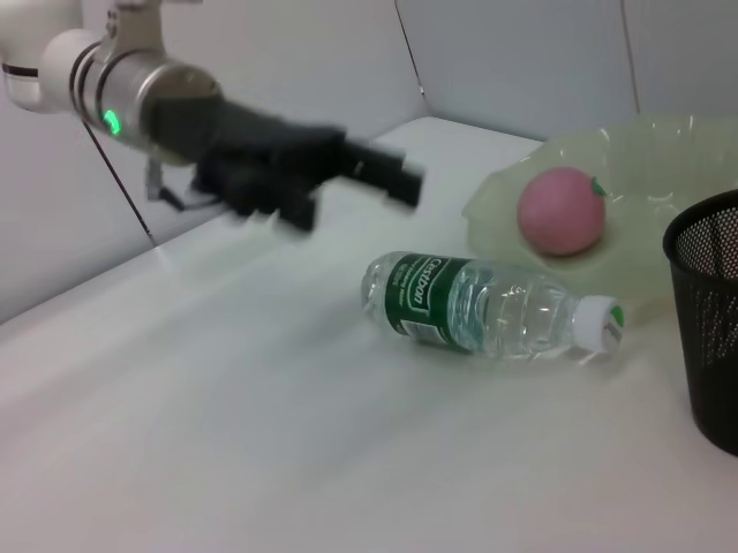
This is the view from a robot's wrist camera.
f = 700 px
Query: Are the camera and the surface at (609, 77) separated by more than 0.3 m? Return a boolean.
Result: True
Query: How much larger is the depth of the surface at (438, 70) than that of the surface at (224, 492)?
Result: 0.437 m
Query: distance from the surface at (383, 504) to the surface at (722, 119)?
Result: 0.368 m
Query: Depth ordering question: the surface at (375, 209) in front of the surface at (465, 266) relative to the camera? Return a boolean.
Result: False
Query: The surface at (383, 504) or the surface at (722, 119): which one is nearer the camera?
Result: The surface at (383, 504)
